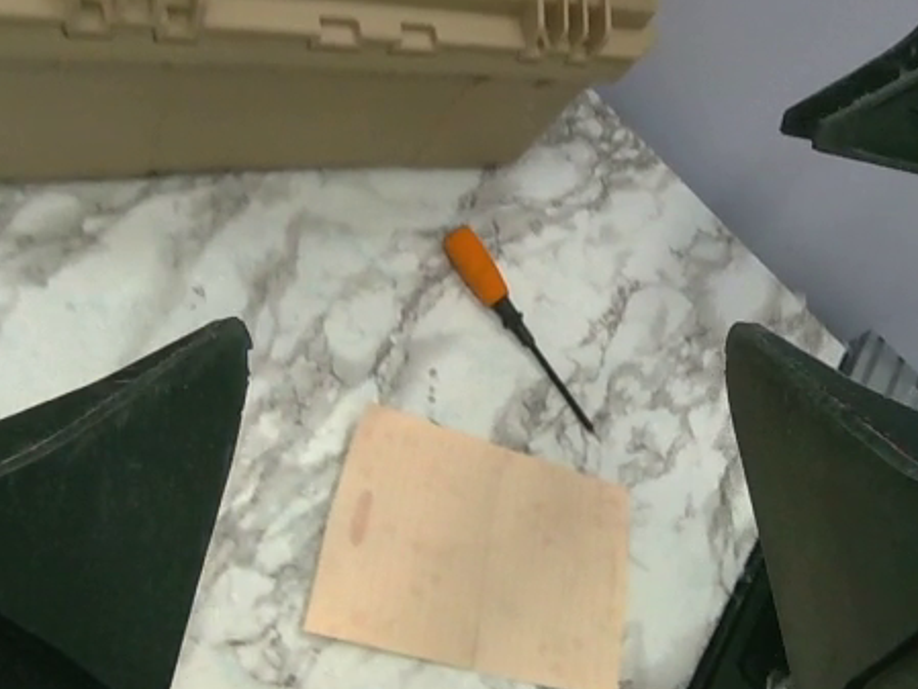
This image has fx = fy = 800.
Looking at this photo, what's the depth of the kraft-brown paper envelope? Give it in millimeters. Return JSON.

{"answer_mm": 520}

Quick one: lateral offset from the jaws to the kraft-brown paper envelope? Give it in millimeters. Return JSON. Use signs: + is right.

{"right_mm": -26}

